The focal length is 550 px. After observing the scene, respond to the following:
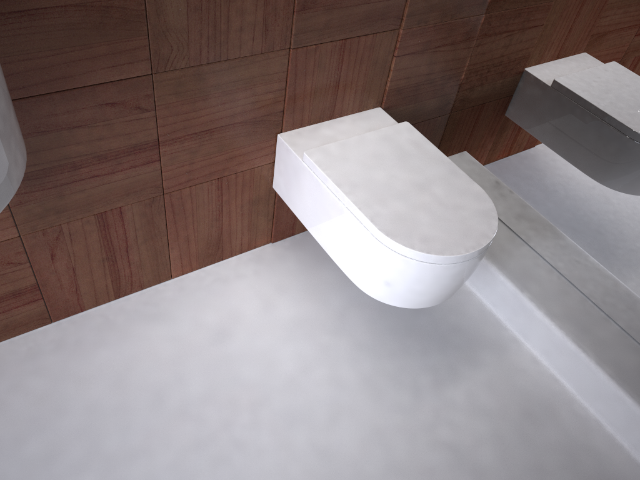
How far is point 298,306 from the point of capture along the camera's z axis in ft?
5.05

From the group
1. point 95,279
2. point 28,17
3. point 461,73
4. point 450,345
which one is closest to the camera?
point 28,17

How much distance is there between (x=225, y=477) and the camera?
1.20 metres

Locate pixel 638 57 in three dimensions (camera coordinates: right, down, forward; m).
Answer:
(0.69, -0.40, 1.21)

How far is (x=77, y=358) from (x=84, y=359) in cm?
2

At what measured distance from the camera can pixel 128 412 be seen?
1.27 metres

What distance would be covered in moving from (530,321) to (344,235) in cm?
62

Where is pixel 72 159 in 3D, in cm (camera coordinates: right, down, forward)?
(-50, -16, 112)

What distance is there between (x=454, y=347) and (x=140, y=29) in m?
1.09

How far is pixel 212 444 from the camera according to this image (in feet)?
4.07

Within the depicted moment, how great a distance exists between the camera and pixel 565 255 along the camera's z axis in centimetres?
154

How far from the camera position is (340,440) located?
4.22ft

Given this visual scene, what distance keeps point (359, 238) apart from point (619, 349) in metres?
0.76

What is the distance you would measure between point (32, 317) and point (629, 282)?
148cm

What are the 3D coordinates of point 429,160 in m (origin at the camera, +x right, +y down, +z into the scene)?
(0.27, -0.19, 1.35)

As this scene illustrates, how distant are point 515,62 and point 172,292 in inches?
43.7

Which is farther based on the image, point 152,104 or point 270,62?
point 270,62

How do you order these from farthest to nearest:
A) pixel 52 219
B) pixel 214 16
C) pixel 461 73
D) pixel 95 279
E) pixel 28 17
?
pixel 461 73, pixel 95 279, pixel 52 219, pixel 214 16, pixel 28 17

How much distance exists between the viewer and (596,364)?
1379mm

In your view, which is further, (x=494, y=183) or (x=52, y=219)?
(x=494, y=183)

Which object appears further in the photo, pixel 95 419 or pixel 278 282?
pixel 278 282

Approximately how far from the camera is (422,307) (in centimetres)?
128

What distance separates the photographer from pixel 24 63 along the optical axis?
0.94m
